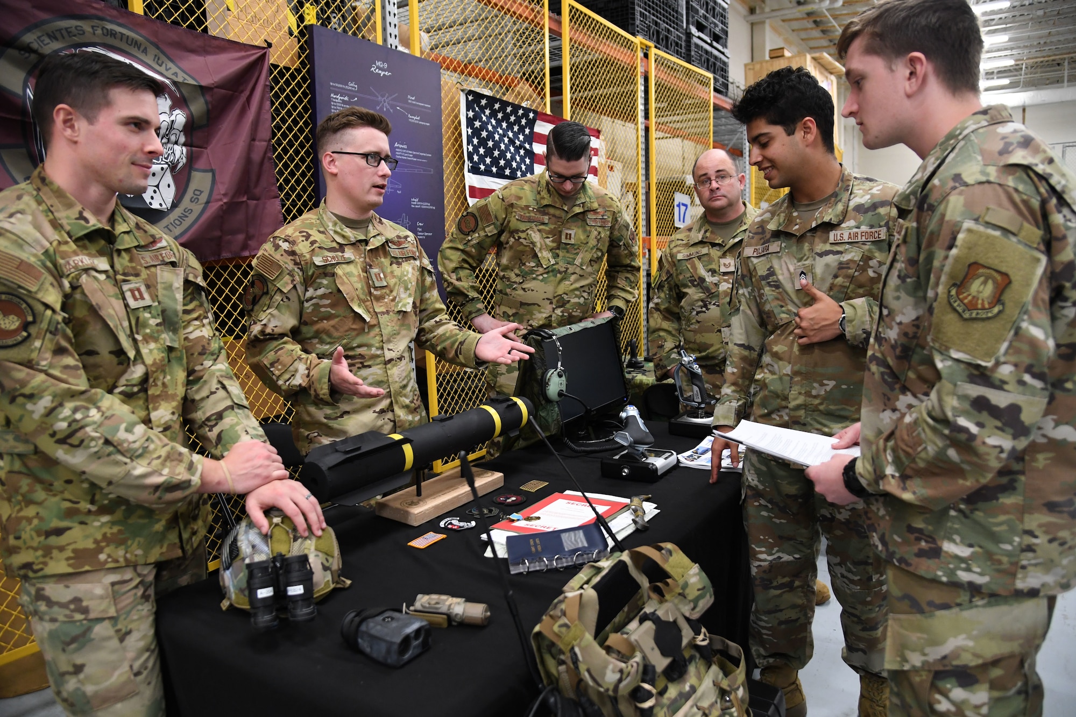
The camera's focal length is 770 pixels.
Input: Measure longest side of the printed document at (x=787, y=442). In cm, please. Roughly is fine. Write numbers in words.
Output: twenty-six centimetres
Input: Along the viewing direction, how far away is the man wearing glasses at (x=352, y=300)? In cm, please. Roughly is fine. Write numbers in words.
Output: one hundred eighty-one centimetres
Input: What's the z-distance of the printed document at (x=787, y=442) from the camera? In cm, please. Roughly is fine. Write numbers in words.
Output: one hundred forty-eight centimetres
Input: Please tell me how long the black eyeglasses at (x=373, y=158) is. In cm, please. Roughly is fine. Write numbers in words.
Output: sixteen centimetres
